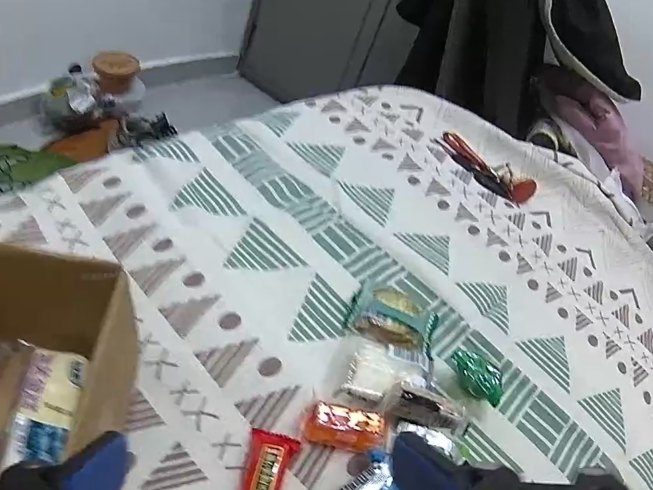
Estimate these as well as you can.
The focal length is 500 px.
Using the usual image convention with the origin at the top-left corner, which has a greater row index: the red bar @ 259,480 or the dark coat @ 589,19? Answer: the red bar
If crop_x is updated from the green candy @ 477,376's center x to the dark coat @ 589,19's center x, does the crop move toward the left or right? Answer: right
If a crop box centered on the teal cookie pack @ 390,316 were slid until it was centered on the red bar @ 259,480, would it slide left or right? Answer: left
After the orange packet @ 343,426 and the green candy @ 477,376 trade places, the green candy @ 477,376 ends up on which side of where it started in the image, left or right? Answer: left
A person stands across from the camera looking straight at it. To that person, is the red bar @ 259,480 on the left or right side of the dark coat @ 589,19? Answer: right
